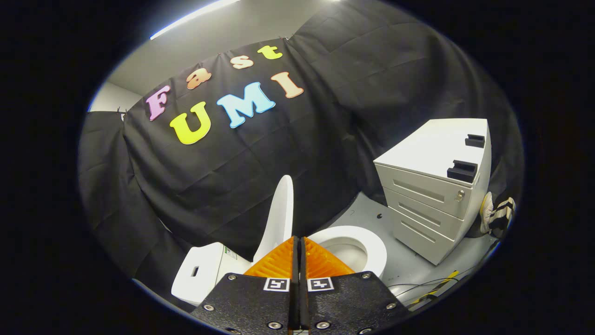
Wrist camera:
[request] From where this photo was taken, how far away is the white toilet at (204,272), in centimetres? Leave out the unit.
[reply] 26.7
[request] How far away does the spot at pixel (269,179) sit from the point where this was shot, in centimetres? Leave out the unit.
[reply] 100.1
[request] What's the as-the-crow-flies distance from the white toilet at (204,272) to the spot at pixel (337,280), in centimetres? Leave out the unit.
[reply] 43.4
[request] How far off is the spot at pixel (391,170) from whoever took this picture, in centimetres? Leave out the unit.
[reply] 43.6
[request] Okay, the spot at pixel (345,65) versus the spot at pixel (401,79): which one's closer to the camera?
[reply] spot at pixel (401,79)
